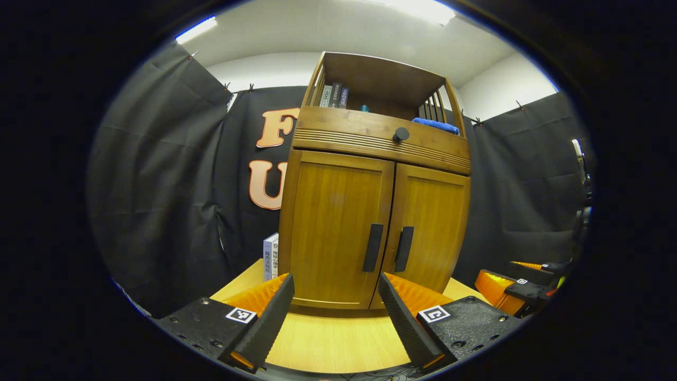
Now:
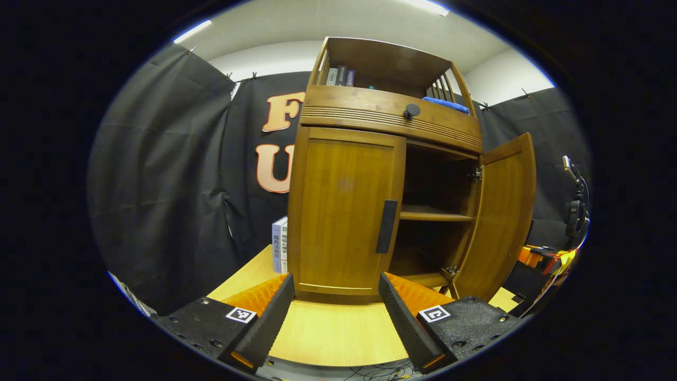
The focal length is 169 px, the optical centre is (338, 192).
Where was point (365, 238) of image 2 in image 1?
[352, 257]
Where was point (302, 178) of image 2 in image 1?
[293, 200]
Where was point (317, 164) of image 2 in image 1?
[307, 188]
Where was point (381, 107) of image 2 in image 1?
[371, 131]
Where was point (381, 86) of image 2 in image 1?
[374, 105]
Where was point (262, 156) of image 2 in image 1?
[255, 172]
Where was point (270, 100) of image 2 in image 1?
[265, 115]
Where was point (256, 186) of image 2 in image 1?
[248, 201]
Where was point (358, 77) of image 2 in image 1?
[352, 95]
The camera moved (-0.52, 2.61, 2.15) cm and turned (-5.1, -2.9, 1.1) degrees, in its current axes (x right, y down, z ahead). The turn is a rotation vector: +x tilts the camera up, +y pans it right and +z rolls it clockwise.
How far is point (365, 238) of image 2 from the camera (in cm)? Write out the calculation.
Match in image 1: (352, 257)
Lens distortion: too large to triangulate
Depth ≈ 41.3 cm
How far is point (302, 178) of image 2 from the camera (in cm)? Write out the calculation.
Match in image 1: (293, 200)
Lens distortion: small
Corrected for the turn = (293, 200) rotated by (5.1, 2.9, -1.1) degrees = (302, 186)
Shift in y = 186 − 178 = 8 px, too small to triangulate
Depth ≈ 40.0 cm
